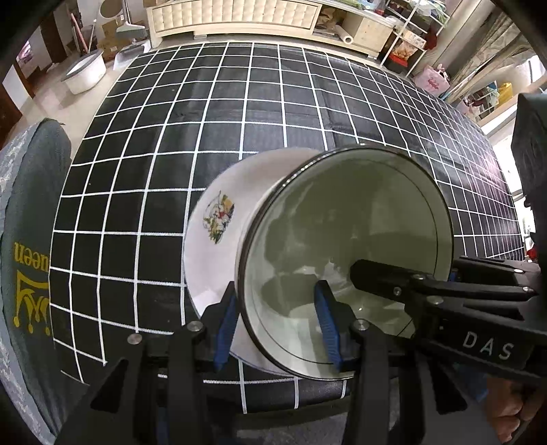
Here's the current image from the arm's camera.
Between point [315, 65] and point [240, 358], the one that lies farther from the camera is point [315, 65].
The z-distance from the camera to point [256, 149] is 22.1 cm.
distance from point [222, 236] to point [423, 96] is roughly 58.5 cm
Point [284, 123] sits 23.8 cm from the camera.
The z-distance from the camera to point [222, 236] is 15.7 cm.
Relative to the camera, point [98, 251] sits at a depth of 16.2 cm.
